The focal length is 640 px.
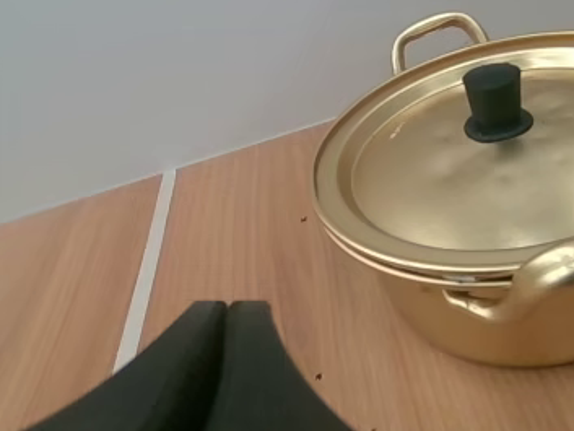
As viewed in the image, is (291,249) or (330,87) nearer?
(291,249)

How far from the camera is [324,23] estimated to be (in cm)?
43.0

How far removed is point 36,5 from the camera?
0.414 metres

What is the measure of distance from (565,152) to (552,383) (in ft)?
0.291

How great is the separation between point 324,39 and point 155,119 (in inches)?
5.46

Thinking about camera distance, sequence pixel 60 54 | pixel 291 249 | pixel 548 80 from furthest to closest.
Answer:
pixel 60 54 > pixel 291 249 > pixel 548 80

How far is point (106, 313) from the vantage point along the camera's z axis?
37.6cm

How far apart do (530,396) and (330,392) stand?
0.081 metres

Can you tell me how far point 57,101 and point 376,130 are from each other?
0.264 m

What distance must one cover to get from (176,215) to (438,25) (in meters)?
0.216

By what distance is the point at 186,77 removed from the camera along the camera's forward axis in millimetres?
450

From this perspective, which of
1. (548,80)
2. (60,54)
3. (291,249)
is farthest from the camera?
(60,54)

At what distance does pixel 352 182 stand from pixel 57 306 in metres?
0.222

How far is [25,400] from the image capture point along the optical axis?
1.115ft

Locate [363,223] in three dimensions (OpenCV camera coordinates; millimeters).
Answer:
(30, 3, 245)

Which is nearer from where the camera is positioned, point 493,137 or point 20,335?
point 493,137

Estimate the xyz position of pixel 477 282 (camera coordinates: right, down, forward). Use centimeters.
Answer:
(6.1, 2.1, 20.4)

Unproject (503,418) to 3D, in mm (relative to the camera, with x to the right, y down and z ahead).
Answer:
(81, 76, 240)

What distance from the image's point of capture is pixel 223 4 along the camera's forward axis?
41.8cm

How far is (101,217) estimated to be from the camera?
47.2 cm

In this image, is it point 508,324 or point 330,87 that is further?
point 330,87

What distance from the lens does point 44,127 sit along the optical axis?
46.9 centimetres

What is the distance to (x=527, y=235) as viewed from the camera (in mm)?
209
